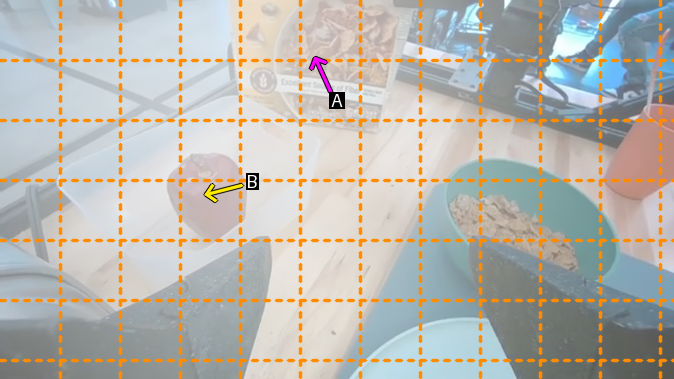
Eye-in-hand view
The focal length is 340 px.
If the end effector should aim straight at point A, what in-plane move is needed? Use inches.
Just 1.7 in left and 2.7 in up.
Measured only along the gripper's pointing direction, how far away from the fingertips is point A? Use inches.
Estimated 14.9 in.
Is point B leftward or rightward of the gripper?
Hmm, left.
